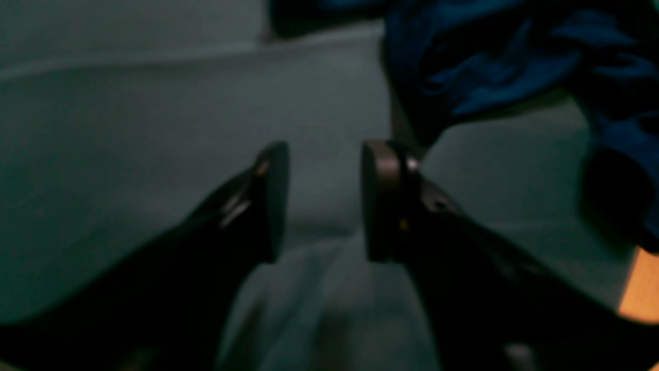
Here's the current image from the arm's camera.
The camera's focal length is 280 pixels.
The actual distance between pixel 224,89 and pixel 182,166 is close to 54mm.
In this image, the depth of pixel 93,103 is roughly 157mm.
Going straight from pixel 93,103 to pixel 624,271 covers 351mm.
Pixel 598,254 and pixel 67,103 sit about 343mm from each other.
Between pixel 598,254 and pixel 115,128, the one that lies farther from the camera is pixel 598,254.
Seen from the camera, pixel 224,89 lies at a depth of 171mm.
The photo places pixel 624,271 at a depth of 186mm.
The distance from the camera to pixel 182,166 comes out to 155mm.
